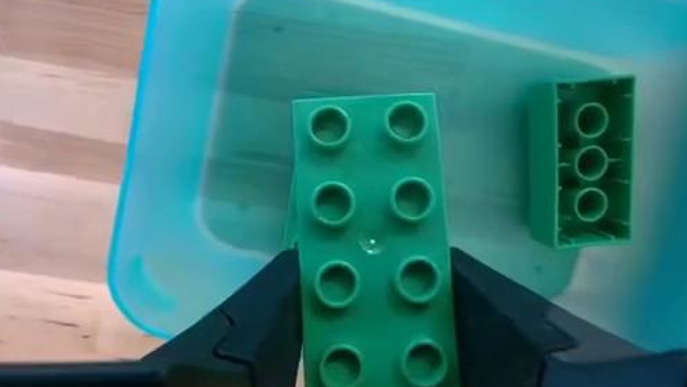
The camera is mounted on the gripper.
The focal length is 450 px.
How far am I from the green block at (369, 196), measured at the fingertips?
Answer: Estimated at 2.2 cm.
